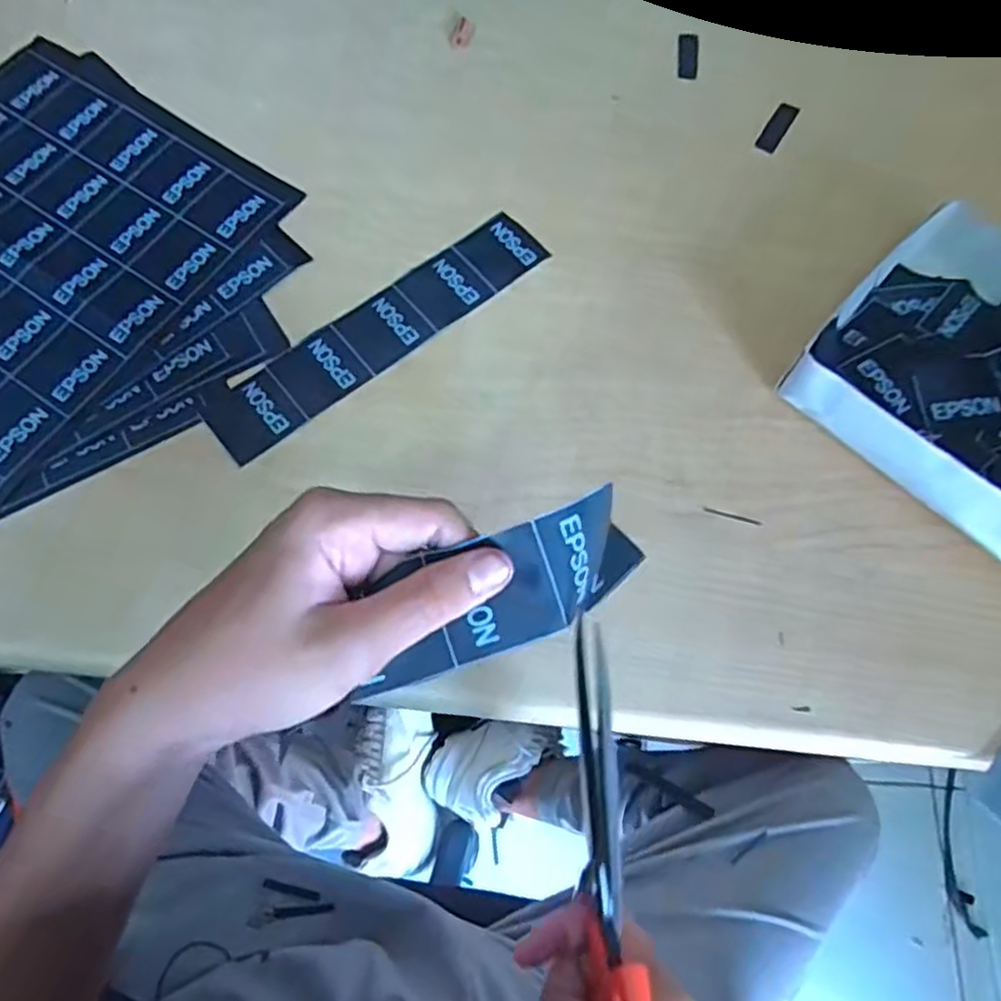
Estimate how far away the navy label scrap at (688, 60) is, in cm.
44.7
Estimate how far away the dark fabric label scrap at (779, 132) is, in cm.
43.0
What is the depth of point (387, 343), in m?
0.372
